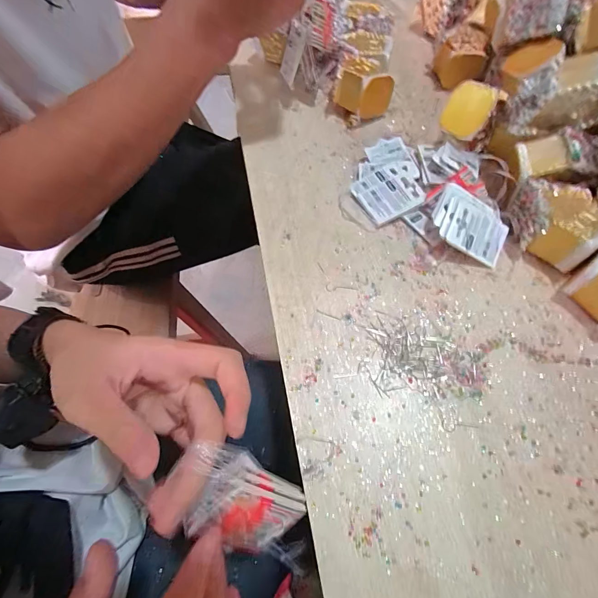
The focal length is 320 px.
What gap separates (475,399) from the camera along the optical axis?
246mm

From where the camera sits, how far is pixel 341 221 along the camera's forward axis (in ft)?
1.10

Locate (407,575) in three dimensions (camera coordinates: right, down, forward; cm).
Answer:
(6.7, 17.0, 19.7)

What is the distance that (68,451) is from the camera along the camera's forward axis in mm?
303

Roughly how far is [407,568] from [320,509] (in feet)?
0.20

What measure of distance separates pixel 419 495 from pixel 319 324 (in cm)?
14.3

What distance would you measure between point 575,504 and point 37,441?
0.43m

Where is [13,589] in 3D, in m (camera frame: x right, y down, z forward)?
(-0.207, 0.211, 0.245)

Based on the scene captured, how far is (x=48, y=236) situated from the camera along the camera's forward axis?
296 mm

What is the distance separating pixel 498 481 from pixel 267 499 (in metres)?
0.16

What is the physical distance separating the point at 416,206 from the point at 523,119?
0.13 metres

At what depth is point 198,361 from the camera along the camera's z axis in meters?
0.18

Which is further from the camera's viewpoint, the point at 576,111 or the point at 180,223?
the point at 180,223

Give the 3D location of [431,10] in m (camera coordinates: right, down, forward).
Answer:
(0.208, -0.451, 0.496)

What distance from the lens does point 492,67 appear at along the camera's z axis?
15.99 inches

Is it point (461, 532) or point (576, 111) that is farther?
point (576, 111)

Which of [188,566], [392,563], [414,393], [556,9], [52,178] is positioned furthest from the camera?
[556,9]

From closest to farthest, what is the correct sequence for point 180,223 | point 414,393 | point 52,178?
point 414,393 < point 52,178 < point 180,223

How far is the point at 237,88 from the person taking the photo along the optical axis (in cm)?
46.5

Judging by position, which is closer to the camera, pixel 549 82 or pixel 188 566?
pixel 188 566

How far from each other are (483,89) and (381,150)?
11.0 centimetres

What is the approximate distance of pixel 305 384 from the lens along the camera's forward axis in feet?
0.84

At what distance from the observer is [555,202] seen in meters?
0.28
